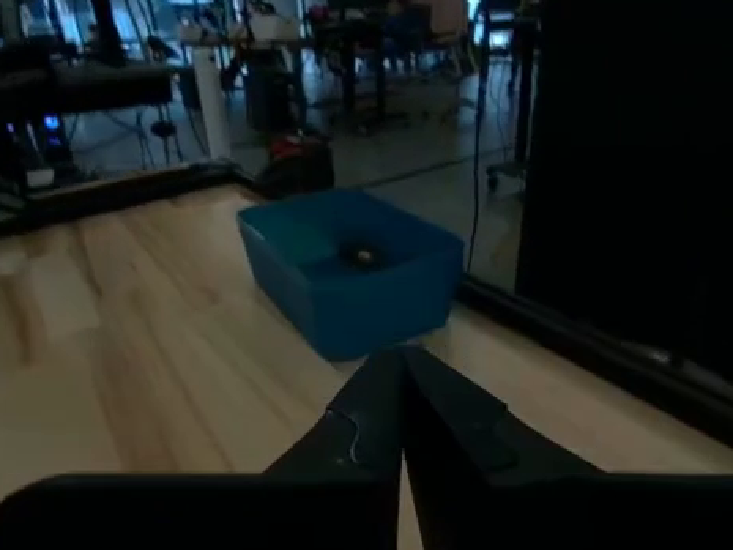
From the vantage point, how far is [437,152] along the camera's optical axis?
13.234ft

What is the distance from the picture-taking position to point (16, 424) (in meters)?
0.32

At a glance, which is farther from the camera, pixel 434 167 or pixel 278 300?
pixel 434 167

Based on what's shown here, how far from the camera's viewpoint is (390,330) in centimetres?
37.3

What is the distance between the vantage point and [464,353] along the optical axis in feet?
1.21

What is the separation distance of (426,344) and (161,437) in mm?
191

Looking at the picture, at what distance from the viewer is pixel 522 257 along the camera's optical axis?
1781mm

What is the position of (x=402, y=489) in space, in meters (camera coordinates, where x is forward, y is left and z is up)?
(0.263, -0.019, -0.111)

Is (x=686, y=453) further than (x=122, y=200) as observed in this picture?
No

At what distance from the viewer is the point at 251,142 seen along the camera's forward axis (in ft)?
13.57

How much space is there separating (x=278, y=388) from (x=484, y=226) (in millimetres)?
2574

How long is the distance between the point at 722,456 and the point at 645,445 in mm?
37

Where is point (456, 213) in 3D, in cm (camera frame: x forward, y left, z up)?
(297.5, -51.6, 35.4)

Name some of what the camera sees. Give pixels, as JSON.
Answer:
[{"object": "blue bin", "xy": [352, 278]}]

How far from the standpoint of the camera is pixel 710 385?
1.013 feet

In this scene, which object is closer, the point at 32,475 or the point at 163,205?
the point at 32,475

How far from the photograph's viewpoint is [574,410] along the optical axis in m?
0.31

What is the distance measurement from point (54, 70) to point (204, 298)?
0.30 m
